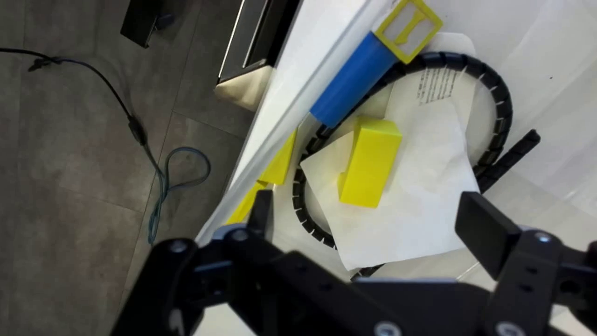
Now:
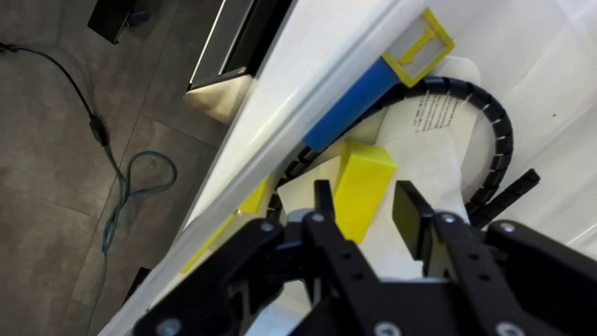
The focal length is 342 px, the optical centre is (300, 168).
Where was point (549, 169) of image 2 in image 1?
[549, 129]
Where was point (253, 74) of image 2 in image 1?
[272, 65]
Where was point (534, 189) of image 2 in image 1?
[535, 148]
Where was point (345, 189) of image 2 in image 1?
[358, 160]
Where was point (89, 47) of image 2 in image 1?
[122, 54]
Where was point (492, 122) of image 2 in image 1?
[490, 89]
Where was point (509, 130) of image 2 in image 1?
[506, 95]
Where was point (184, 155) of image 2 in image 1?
[216, 148]
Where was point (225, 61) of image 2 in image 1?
[247, 55]
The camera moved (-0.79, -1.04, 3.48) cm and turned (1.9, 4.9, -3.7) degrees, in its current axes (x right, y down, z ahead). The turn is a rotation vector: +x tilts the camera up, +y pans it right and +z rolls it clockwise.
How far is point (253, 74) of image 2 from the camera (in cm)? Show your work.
Same point in image 1: (272, 65)
Lens distortion: small
With the camera's turn undone = (272, 65) rotated by (-1.9, -4.9, 3.7) degrees = (249, 74)
Shift in x = 249 - 253 = -4 px, too small to triangulate
Depth by eye ~ 26.0 cm
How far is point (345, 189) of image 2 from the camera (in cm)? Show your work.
Same point in image 1: (358, 160)
Lens distortion: small
With the camera's turn undone = (358, 160) rotated by (-1.9, -4.9, 3.7) degrees = (328, 174)
Shift in x = 328 - 345 = -17 px
Pixels from centre = 328 - 300 = 28 px
Depth = (focal length * move right - pixels from centre * move ahead) / shift = (342 * (-0.79) - 28 * 3.48) / (-17) = (-270.18 - 97.44) / (-17) = -367.62 / (-17) = 21.6 cm
